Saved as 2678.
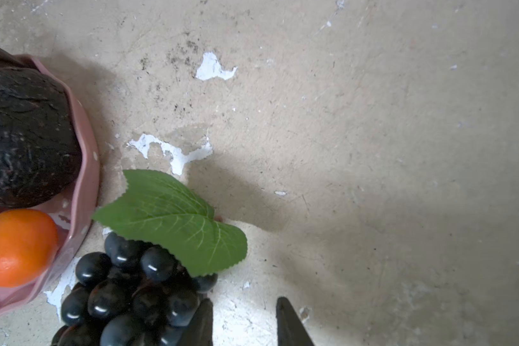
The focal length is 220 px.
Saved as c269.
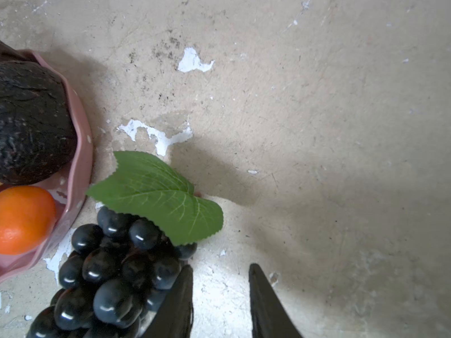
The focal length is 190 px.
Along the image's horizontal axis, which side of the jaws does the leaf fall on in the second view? Left
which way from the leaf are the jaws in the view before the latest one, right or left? Right
